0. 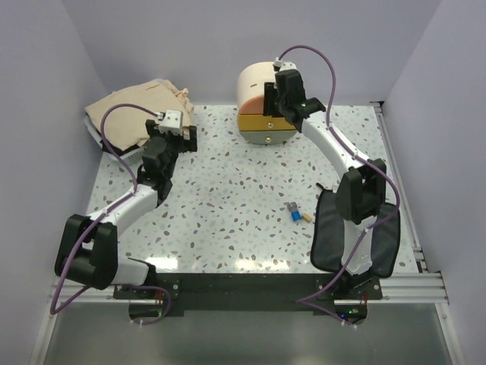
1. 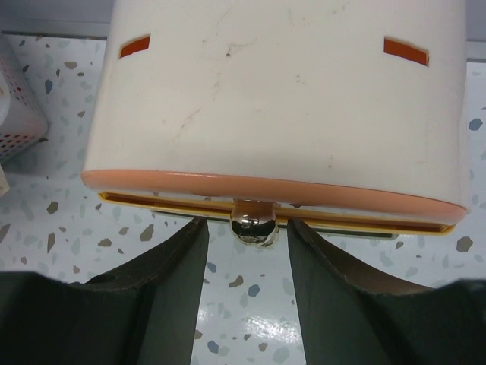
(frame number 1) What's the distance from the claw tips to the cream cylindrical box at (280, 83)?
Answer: About 0.07 metres
